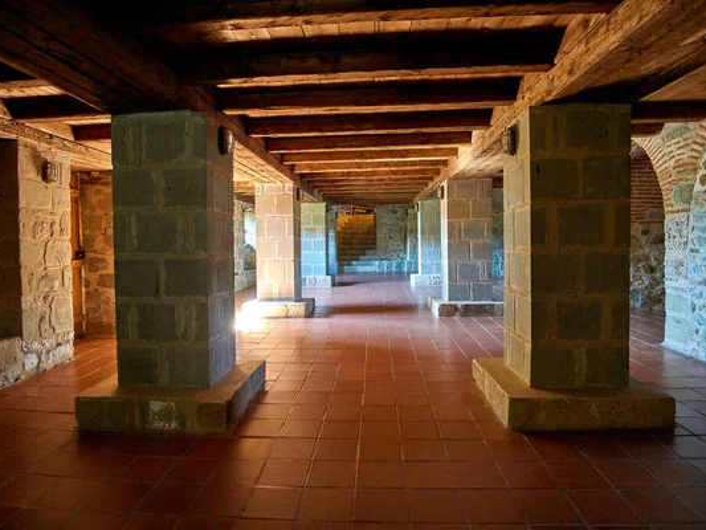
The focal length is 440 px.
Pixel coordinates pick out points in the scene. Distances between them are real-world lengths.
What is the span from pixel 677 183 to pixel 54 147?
595 cm

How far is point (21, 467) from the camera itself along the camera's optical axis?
228 centimetres

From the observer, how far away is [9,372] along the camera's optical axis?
361 cm

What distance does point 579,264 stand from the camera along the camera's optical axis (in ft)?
8.97

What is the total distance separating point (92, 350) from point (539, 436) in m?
4.55

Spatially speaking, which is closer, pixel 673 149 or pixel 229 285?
pixel 229 285

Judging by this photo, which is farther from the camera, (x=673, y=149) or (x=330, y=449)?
(x=673, y=149)

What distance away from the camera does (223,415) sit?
260cm

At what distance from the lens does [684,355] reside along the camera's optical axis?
432cm

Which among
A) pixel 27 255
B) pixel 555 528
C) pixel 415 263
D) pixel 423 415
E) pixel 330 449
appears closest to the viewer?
pixel 555 528

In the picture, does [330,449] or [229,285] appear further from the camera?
[229,285]

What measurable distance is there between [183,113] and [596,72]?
2354mm

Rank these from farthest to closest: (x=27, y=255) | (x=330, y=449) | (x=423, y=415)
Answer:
(x=27, y=255) > (x=423, y=415) > (x=330, y=449)

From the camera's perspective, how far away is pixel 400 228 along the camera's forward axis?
17.0 m

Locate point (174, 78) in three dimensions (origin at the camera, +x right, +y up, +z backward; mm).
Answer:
(-1022, 1063, -2490)

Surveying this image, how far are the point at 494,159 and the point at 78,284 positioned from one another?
5210mm

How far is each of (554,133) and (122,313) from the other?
9.74 feet

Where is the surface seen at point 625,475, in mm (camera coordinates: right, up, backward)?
(1340, -1031, -2159)

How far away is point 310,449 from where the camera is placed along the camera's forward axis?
2.45 metres

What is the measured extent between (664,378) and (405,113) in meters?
3.07

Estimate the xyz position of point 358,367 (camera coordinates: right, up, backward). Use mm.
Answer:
(48, -932, -3969)

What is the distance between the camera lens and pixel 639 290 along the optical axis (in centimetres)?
713

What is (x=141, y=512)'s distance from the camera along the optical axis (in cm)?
190
